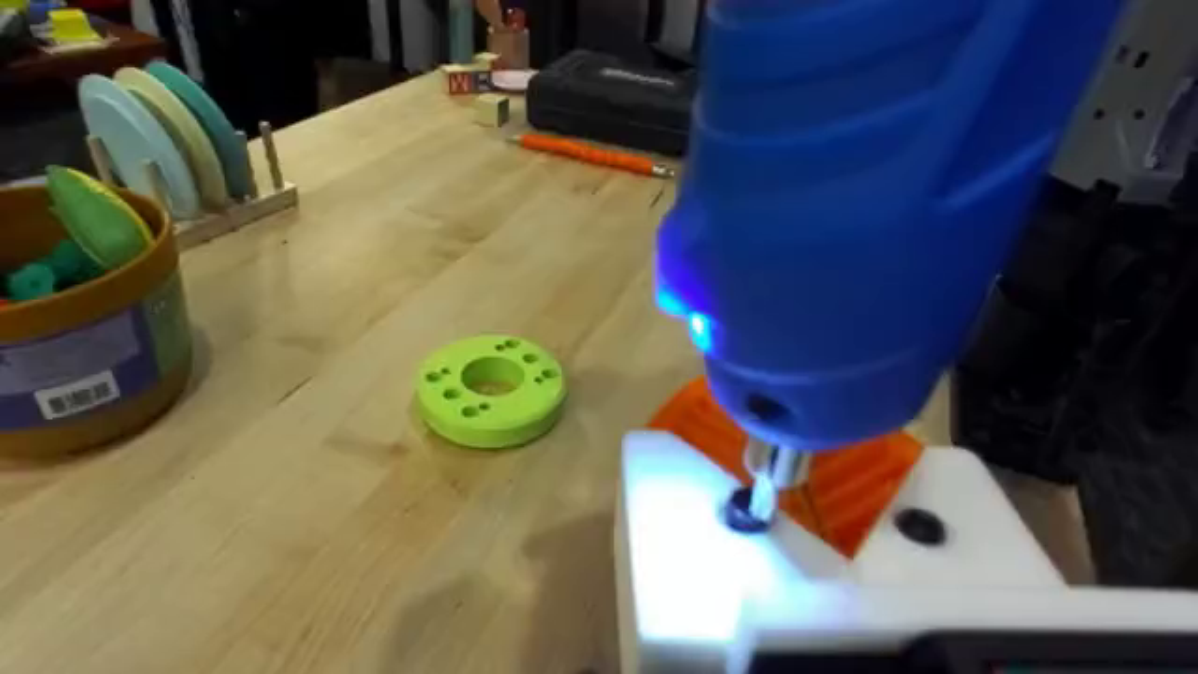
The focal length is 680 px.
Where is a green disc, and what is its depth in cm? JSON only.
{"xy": [489, 380], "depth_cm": 42.6}
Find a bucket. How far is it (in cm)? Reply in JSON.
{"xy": [94, 339], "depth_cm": 33.1}
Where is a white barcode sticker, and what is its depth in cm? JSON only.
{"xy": [64, 401], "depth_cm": 33.5}
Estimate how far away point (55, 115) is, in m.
1.39
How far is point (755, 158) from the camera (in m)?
0.09
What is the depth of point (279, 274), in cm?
52.0
